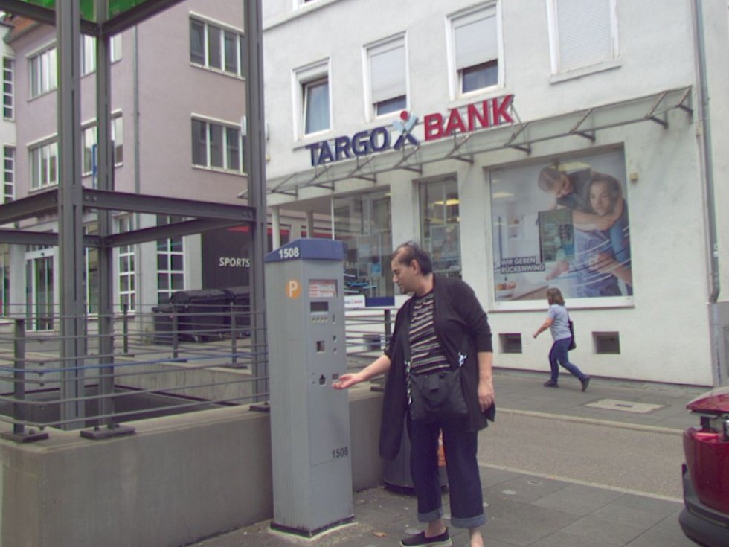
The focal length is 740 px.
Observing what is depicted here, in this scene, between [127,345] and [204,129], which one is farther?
[204,129]

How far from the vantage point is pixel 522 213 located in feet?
42.8

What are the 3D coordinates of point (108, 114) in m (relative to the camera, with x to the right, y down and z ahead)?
(-7.39, -4.47, 21.08)

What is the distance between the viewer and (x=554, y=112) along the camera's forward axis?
12.5 m

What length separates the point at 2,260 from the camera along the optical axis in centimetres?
2591

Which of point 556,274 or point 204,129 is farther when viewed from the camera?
point 204,129

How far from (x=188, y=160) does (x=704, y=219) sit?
48.0 ft

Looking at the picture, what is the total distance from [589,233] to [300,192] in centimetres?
653

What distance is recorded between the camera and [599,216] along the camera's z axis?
12.2 m

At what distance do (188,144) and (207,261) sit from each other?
340 cm

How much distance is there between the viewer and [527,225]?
512 inches

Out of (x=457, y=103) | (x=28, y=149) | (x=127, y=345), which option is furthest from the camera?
(x=28, y=149)

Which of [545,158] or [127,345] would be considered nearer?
[545,158]

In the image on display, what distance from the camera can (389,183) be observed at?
14.8 m

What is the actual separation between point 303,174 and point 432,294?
1243cm

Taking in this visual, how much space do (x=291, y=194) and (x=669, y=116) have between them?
8024mm

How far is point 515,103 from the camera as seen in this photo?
12.8 m

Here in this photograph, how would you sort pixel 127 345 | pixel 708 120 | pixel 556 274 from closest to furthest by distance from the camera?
1. pixel 708 120
2. pixel 556 274
3. pixel 127 345

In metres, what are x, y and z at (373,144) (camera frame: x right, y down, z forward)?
(0.17, -2.38, 14.16)

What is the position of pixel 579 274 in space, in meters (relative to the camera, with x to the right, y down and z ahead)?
(3.54, 0.02, 12.40)

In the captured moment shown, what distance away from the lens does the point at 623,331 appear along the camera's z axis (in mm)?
11775

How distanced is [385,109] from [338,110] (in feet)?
3.57

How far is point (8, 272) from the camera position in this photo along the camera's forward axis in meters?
25.1
